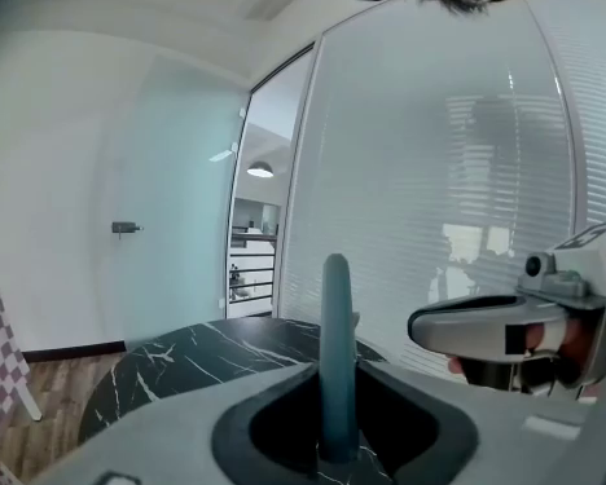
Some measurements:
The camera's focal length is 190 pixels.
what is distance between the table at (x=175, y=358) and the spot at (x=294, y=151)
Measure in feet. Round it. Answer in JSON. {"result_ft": 3}
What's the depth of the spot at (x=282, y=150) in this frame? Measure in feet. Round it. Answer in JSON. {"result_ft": 9}
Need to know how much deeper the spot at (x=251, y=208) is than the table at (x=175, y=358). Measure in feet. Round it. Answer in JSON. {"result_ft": 10}
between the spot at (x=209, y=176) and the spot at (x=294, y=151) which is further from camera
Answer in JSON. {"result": "spot at (x=209, y=176)"}
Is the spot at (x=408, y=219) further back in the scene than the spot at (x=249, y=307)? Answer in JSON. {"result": false}
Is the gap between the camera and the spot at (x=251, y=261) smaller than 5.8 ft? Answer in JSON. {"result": false}
